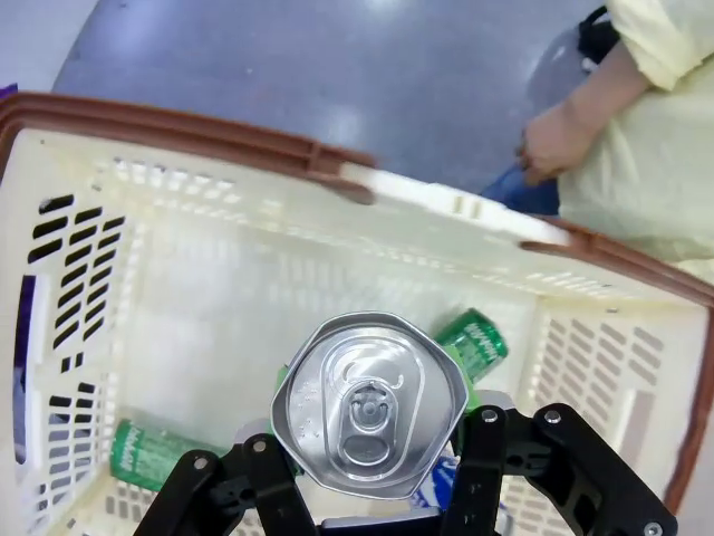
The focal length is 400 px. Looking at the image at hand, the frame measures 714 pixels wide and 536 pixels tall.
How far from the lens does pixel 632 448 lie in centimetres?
21.8

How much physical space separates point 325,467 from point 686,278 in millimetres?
197

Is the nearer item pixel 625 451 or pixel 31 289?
pixel 31 289

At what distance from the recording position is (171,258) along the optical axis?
30.5 centimetres

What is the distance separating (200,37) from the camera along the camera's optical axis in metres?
1.04

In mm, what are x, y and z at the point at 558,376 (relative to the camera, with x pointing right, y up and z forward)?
(175, -89, 317)

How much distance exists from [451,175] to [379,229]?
1092 millimetres

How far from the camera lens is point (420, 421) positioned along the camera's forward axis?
0.394ft

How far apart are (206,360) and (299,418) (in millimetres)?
218

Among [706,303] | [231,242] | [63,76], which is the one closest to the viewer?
[706,303]

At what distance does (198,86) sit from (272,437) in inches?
47.09

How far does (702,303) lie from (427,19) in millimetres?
1416

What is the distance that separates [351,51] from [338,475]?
1.32 m

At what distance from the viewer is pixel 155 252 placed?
0.30 metres

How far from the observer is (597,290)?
24.6 cm

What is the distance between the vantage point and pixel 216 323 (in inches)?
12.25

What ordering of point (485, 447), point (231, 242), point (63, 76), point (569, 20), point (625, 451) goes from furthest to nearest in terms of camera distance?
point (569, 20), point (63, 76), point (231, 242), point (625, 451), point (485, 447)

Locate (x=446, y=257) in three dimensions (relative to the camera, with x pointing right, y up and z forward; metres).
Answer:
(0.059, 0.011, 0.262)

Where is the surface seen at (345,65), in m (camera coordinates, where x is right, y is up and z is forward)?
(-0.040, 0.665, 1.173)

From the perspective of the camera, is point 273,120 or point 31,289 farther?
point 273,120

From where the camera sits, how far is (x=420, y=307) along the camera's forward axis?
0.34m

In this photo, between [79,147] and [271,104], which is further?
[271,104]

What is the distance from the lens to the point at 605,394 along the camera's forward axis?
25.7 centimetres
